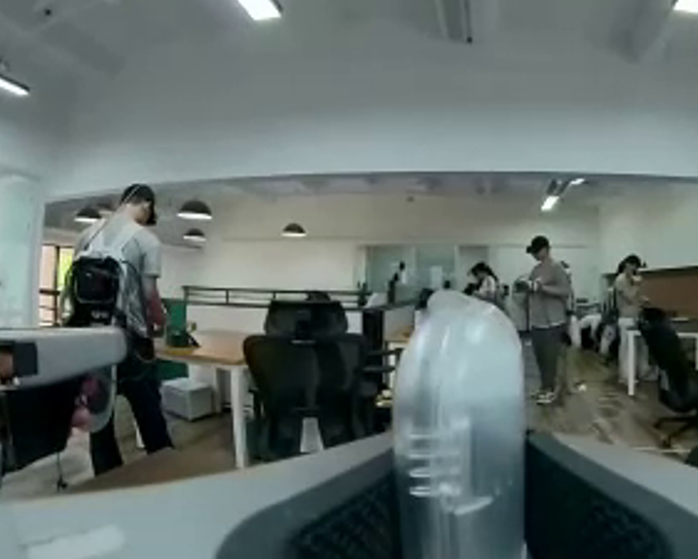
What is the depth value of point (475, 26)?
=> 2.60 m.
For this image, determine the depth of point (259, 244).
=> 6.45 m.
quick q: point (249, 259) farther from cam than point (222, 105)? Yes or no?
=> Yes.
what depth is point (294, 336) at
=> 1.55 m.
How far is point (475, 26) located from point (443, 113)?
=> 0.80 m.
